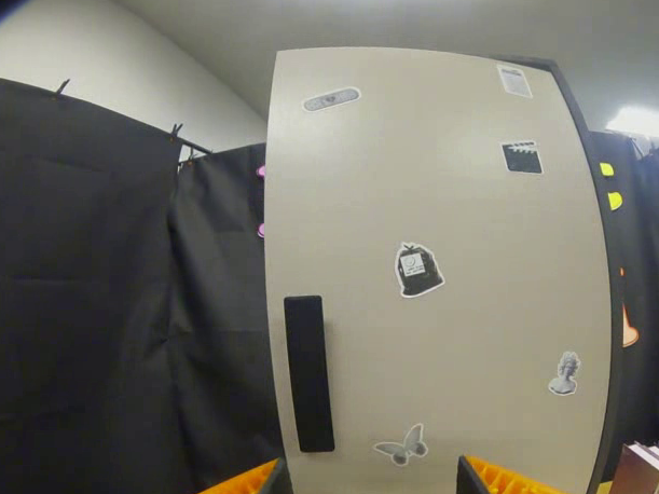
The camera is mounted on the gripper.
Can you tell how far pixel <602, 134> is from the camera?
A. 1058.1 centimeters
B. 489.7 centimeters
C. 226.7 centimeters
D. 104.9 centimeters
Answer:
D
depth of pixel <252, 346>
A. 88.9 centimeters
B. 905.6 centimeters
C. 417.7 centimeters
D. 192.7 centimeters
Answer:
A
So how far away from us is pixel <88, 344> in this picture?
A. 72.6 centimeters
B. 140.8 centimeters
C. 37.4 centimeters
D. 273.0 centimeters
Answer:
A
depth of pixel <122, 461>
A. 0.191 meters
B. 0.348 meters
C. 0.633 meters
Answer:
C
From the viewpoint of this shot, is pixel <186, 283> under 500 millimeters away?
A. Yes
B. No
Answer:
B
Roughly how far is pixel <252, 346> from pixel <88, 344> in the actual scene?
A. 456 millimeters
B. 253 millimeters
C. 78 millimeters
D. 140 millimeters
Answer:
A
